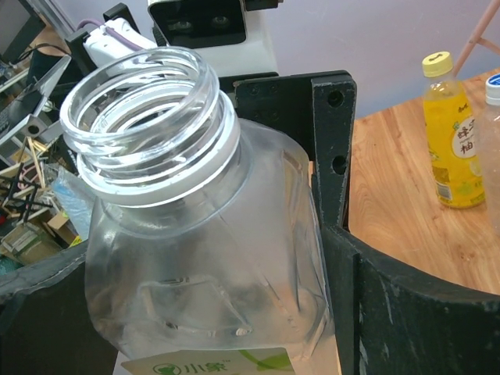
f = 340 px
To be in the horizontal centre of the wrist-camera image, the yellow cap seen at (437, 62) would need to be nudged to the left.
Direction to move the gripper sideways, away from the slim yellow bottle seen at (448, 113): left.
